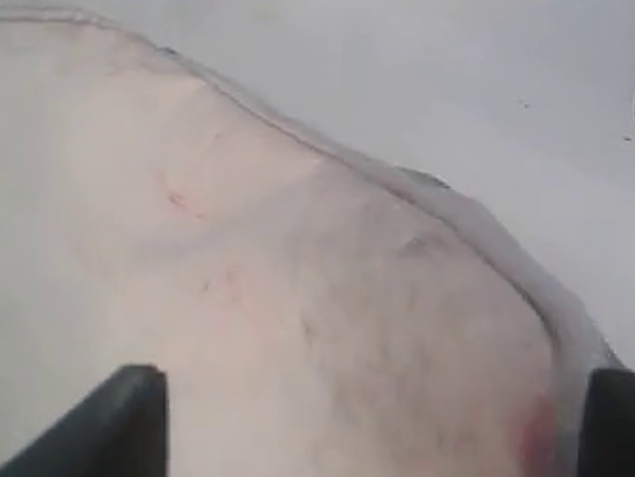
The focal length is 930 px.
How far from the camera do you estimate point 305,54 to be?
47.4 centimetres

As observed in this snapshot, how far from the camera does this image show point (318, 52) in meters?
0.476

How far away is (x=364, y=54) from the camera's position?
0.478 metres

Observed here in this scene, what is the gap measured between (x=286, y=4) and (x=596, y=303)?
0.747 ft

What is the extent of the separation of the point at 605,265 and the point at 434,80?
129 mm

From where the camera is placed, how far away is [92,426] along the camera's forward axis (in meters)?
0.099

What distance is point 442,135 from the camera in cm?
44.8

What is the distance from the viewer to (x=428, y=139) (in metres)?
0.445

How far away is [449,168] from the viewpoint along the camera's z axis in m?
0.435

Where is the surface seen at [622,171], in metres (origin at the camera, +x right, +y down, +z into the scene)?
(0.149, -0.032, 0.448)

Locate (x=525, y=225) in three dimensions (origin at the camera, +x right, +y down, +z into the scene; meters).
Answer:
(0.094, -0.006, 0.420)

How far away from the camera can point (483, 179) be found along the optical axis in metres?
0.433

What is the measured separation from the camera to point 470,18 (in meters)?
0.505

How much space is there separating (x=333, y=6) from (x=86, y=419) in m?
0.425

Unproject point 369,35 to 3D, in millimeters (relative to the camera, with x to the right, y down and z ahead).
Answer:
(28, -108, 488)
